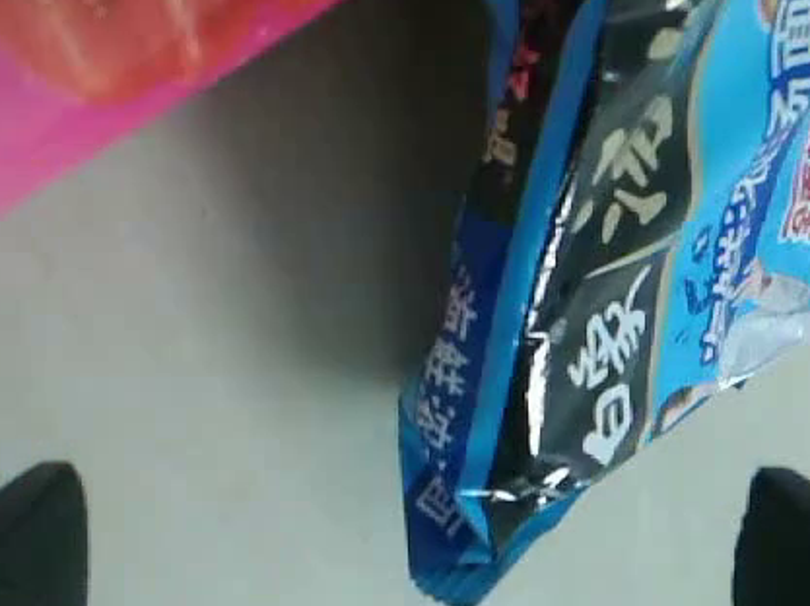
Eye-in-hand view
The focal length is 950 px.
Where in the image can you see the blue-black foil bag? <649, 237>
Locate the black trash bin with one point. I don't see the black trash bin anywhere in the frame.
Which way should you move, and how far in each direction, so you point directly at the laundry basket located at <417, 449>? The camera can't see the laundry basket from here.
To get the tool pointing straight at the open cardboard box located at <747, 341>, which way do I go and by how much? I can't tell, because I don't see any open cardboard box.
